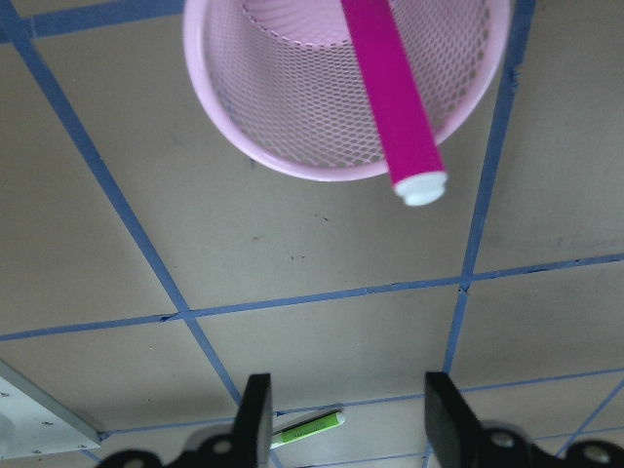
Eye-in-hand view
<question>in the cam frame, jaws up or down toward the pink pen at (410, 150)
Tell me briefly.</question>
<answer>Up, in its own frame.</answer>
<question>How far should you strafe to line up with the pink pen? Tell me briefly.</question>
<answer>Approximately 0.5 inches to the right.</answer>
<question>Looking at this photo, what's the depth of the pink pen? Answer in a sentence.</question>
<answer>I'd say 4.4 inches.</answer>
